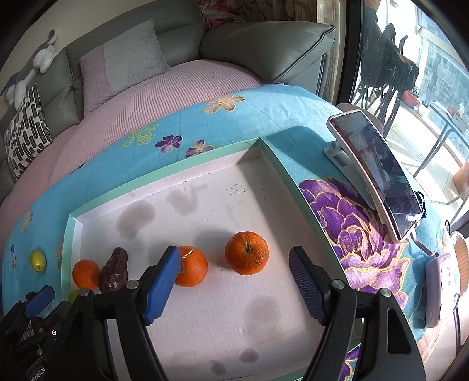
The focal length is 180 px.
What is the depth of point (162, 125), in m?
0.298
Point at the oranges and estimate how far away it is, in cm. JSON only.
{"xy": [247, 256], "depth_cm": 13.0}
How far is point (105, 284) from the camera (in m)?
0.123
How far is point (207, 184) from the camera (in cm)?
20.6
